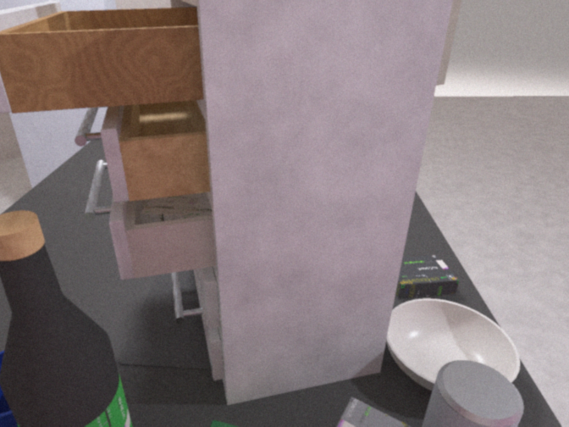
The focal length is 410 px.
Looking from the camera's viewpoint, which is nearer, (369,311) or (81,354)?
(81,354)

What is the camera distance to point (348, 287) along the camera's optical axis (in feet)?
1.435

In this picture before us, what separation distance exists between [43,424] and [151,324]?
307 mm

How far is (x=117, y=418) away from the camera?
0.313m

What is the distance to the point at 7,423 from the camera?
37.0cm

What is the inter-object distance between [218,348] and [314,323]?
111 millimetres

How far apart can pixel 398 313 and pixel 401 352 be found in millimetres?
51

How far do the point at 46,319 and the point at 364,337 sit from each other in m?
0.342

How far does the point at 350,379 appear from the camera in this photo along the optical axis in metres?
0.511

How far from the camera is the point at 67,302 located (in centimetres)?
27.4

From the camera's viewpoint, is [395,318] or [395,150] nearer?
[395,150]

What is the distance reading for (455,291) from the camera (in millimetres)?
656

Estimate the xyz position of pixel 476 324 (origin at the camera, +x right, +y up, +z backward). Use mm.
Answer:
(249, -144, -561)

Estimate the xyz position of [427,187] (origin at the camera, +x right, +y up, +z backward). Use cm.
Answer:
(91.6, 16.7, -275.4)

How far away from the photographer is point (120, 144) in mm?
322

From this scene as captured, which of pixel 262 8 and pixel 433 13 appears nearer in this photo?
pixel 262 8

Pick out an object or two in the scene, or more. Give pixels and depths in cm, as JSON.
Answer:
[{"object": "bottle", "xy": [50, 338], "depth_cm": 25.7}, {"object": "box", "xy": [425, 278], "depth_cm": 64.6}, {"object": "bowl", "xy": [446, 340], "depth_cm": 56.8}]

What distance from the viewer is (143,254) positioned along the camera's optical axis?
375 mm
